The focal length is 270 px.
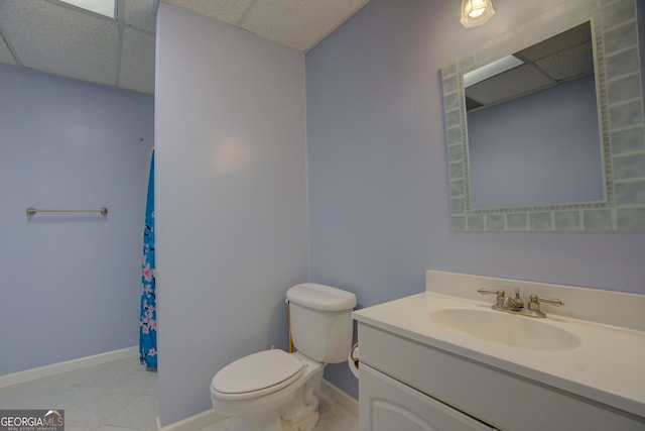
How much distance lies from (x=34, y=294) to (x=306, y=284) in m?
2.10

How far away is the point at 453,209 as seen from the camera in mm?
1151

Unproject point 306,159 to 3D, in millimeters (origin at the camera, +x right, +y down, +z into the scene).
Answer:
(-117, -416, 2006)

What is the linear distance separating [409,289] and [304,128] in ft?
4.44

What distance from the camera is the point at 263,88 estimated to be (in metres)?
1.84

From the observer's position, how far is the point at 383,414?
85 cm

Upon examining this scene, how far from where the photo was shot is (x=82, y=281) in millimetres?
2186

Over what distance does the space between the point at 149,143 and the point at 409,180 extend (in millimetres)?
2393

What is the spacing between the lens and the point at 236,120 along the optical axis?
1721 mm

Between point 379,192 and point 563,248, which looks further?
point 379,192

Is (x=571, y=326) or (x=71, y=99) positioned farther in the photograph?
(x=71, y=99)

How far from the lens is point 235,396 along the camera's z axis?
3.71 ft

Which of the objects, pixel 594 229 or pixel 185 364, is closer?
pixel 594 229

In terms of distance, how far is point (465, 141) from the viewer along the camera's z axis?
3.66 feet

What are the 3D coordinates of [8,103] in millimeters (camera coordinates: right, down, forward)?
(-2327, -829, 1979)

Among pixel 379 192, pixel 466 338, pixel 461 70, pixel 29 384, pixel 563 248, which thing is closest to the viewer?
pixel 466 338

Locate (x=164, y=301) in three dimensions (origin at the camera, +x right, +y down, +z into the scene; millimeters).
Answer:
(-855, 464, 1447)

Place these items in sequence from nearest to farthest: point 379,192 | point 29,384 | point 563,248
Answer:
point 563,248 < point 379,192 < point 29,384

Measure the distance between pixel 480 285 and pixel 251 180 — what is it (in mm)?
1401

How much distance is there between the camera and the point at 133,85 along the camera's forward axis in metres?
2.32

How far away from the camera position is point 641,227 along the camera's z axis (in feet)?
2.47

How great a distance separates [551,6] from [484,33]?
210 millimetres

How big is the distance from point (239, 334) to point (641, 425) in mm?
1667
